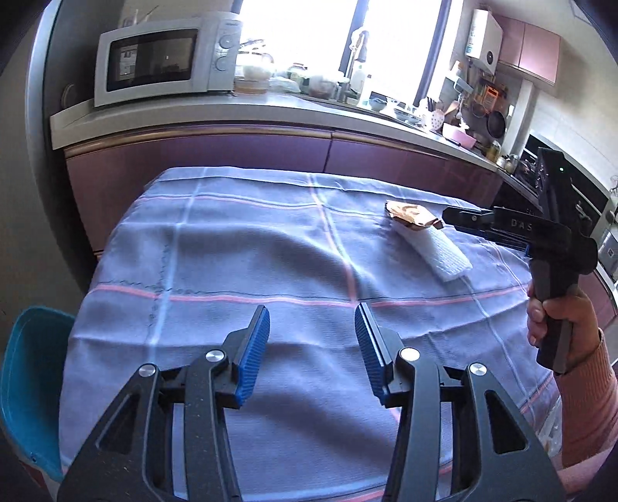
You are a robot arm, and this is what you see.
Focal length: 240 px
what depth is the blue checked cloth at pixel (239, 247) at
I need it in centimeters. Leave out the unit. 21.5
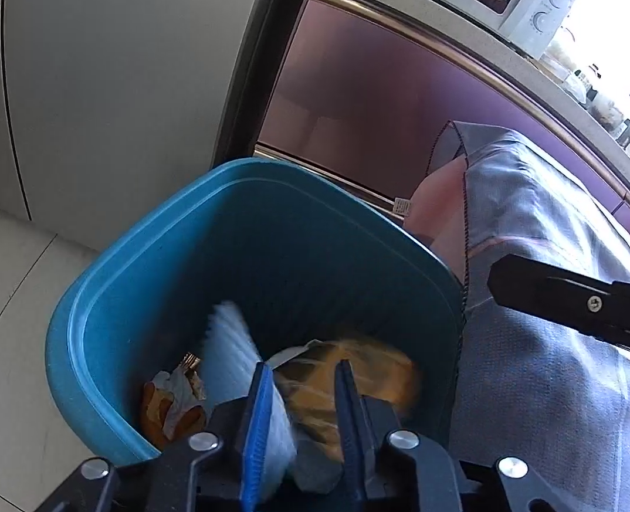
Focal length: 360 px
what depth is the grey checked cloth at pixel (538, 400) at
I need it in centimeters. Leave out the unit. 11.5
